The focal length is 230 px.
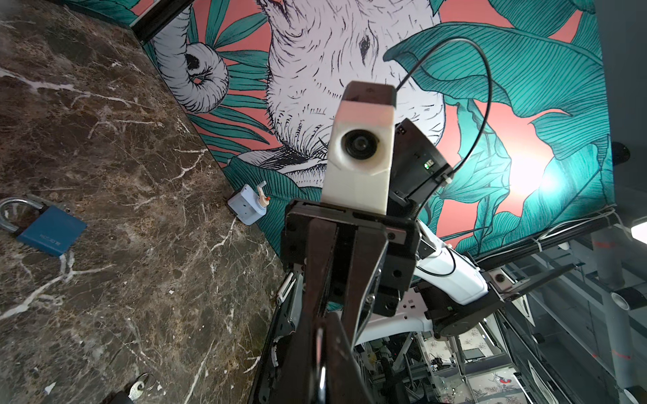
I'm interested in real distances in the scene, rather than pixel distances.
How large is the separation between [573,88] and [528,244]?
0.414 m

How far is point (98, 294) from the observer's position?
0.282 m

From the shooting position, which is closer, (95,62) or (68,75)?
(68,75)

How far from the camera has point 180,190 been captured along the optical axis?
0.469 m

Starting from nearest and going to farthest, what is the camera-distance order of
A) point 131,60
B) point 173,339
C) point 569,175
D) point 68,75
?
point 173,339 → point 68,75 → point 131,60 → point 569,175

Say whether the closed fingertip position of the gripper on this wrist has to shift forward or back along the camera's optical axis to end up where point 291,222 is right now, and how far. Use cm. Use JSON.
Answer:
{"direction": "forward", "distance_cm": 7.1}

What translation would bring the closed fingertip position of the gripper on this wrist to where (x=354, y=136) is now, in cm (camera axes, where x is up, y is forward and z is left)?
(8.0, 2.9, -2.1)

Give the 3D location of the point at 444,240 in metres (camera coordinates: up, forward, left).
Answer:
(-0.139, 0.732, -0.414)

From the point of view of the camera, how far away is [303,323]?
85mm

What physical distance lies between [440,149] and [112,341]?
0.747m

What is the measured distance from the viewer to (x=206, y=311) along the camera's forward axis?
404mm

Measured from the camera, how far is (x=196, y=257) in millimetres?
435

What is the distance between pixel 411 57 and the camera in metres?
0.566

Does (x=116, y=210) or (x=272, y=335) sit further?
(x=272, y=335)

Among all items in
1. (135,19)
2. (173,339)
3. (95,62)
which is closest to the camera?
(173,339)

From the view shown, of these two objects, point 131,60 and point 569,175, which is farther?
point 569,175

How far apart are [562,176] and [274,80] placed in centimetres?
83.2

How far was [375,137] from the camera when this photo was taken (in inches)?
4.66

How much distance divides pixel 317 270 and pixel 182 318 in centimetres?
34.9

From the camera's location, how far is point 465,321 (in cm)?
37.2

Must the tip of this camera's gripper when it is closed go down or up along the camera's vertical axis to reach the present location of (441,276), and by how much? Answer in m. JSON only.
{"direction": "down", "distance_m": 0.059}

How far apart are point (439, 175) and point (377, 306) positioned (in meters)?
0.127

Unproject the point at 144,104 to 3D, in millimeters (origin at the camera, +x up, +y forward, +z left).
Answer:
(176, 475, 361)

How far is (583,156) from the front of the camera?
605 millimetres

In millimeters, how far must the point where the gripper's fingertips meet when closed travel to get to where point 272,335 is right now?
511

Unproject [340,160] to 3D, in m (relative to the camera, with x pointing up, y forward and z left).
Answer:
(0.019, 0.130, -0.014)

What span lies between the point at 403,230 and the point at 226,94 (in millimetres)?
637
